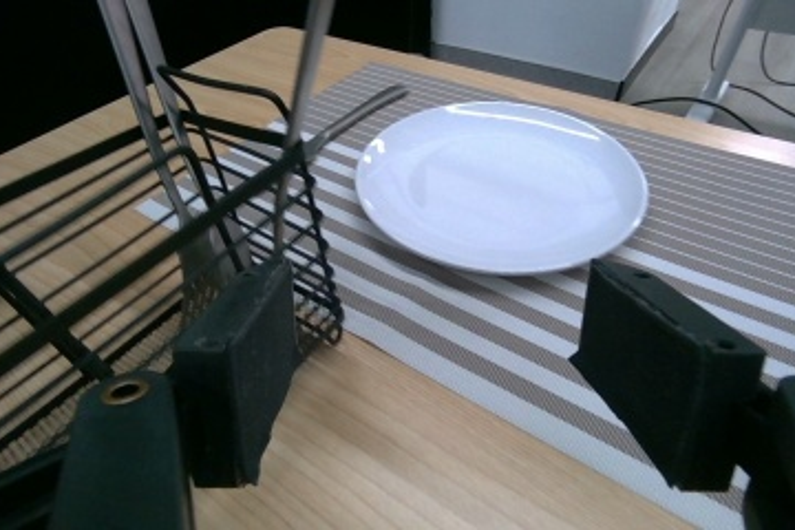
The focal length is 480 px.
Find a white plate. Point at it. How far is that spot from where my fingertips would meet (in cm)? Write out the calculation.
Where the fingertips would meet: at (434, 292), depth ≈ 11.2 cm
White plate: at (500, 186), depth ≈ 35.2 cm
Forward = object depth - fingertip depth = 35.2 - 11.2 = 24.0 cm
Right of the fingertips ≈ 6.7 cm
Down from the fingertips ≈ -6.3 cm
Straight-line distance = √(forward² + right² + down²) = √(24.0² + 6.7² + (-6.3)²) = 25.7 cm
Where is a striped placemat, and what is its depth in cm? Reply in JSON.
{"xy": [749, 237], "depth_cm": 30.8}
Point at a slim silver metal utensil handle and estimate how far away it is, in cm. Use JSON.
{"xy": [314, 40], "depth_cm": 15.2}
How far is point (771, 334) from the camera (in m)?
0.256
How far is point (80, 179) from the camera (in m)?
0.394
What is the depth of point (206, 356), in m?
0.065
